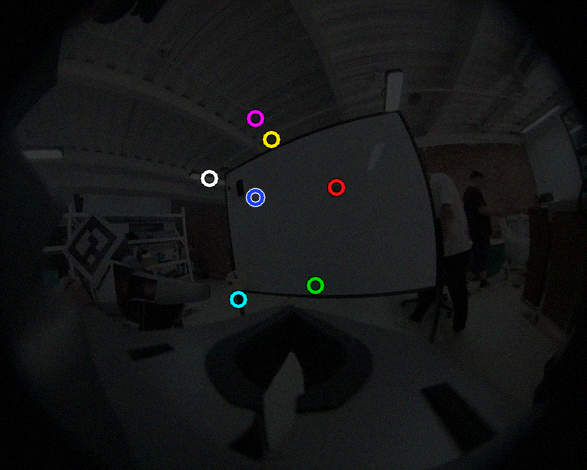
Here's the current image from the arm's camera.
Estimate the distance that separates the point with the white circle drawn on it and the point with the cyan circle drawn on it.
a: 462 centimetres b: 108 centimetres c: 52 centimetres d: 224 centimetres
d
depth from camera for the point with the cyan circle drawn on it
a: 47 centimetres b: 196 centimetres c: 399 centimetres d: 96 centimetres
d
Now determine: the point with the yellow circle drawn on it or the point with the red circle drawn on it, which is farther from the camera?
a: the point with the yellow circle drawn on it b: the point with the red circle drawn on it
a
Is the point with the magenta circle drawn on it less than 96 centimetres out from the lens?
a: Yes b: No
b
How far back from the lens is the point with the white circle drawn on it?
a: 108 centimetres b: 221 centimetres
b
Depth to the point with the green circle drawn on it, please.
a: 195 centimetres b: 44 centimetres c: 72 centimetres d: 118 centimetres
c
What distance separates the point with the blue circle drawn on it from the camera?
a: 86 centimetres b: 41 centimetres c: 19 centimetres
a
